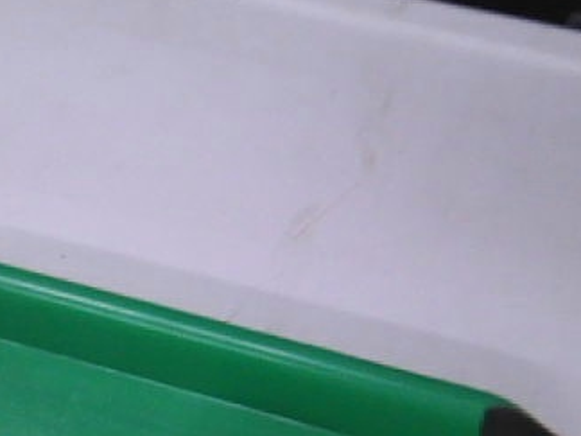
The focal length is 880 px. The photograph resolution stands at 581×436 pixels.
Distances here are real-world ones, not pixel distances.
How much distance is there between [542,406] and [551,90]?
0.132m

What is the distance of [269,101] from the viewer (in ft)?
1.196

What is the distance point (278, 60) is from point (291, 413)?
154mm

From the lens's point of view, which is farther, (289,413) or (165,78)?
(165,78)

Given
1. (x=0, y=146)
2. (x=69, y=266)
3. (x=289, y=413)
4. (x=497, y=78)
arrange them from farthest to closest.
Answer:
(x=497, y=78) > (x=0, y=146) > (x=69, y=266) > (x=289, y=413)

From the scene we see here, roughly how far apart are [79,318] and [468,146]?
0.167m

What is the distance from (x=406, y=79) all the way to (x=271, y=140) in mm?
63

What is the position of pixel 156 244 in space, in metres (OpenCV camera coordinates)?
(-0.050, 0.010, 0.329)

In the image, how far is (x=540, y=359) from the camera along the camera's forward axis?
31.6 centimetres

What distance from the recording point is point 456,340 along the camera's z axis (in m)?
0.316

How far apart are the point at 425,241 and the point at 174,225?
0.094 metres

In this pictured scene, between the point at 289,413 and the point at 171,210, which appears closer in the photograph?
the point at 289,413

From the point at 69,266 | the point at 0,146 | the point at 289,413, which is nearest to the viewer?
the point at 289,413

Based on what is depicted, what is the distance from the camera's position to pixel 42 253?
1.067 feet

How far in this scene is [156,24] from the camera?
1.255 ft

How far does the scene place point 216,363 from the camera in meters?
0.290

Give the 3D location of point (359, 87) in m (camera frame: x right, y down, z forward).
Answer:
(0.028, -0.054, 0.369)

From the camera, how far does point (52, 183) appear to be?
0.341 m

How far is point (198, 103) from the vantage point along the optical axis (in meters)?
0.363

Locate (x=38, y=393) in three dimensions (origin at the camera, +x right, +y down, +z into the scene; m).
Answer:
(-0.088, 0.062, 0.300)

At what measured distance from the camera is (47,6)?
385mm

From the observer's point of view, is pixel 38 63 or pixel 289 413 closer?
pixel 289 413

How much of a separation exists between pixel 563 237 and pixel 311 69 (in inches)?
4.73
